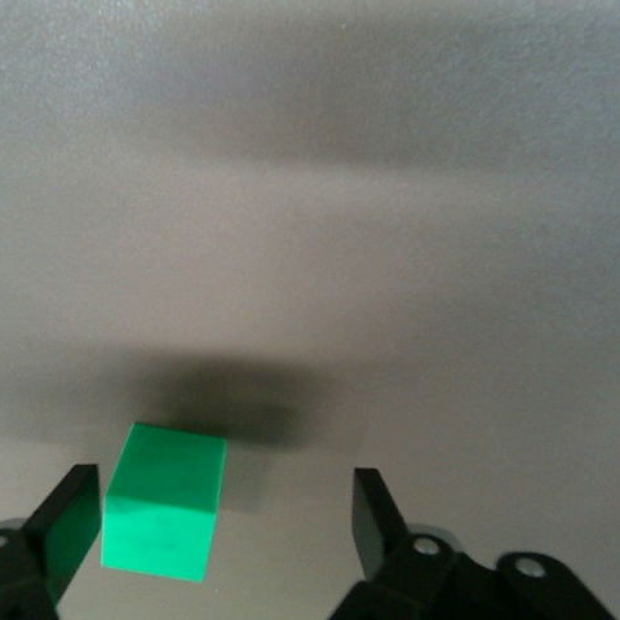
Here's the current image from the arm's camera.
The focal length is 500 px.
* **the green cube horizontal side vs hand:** left
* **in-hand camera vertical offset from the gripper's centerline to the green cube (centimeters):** up: 1
